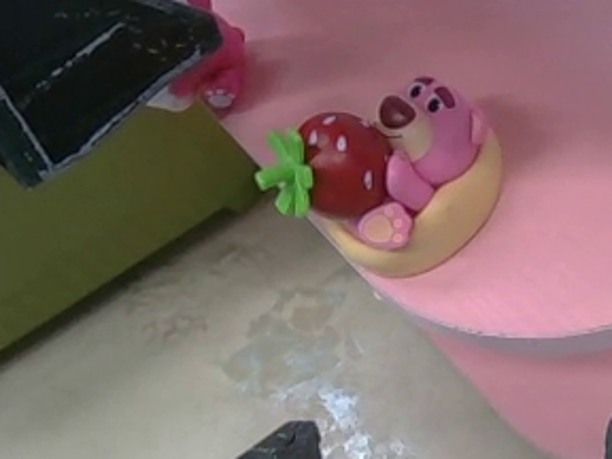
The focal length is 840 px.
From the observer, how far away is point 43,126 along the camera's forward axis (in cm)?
28.1

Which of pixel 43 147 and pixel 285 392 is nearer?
pixel 43 147

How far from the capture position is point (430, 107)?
0.833 ft

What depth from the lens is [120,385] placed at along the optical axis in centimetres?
57.3

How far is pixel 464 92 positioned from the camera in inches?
11.62

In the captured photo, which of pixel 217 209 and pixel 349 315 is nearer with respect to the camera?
pixel 349 315

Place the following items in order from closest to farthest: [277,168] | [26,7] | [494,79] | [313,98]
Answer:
1. [277,168]
2. [26,7]
3. [494,79]
4. [313,98]

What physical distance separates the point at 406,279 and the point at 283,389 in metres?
0.258

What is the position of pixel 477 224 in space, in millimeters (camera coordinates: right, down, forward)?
(53, -2, 259)

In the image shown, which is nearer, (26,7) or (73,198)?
(26,7)

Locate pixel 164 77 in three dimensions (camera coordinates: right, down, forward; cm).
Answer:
(-4.6, -5.0, 30.2)

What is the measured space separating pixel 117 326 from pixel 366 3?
0.337 meters

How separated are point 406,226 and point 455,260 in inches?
0.97

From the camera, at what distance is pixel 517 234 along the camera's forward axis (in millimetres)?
255

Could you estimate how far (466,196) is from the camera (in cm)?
25.3

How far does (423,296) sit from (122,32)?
12.8 centimetres

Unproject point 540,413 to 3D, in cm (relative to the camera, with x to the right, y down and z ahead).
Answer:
(11.4, 8.9, 39.2)

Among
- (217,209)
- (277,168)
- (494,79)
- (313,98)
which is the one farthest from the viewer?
(217,209)

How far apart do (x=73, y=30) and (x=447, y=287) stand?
0.454 feet

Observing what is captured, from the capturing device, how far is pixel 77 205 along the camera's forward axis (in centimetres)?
53.2

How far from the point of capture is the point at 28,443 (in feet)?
1.924

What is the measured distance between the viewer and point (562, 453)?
376mm

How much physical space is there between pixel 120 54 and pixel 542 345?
0.538ft
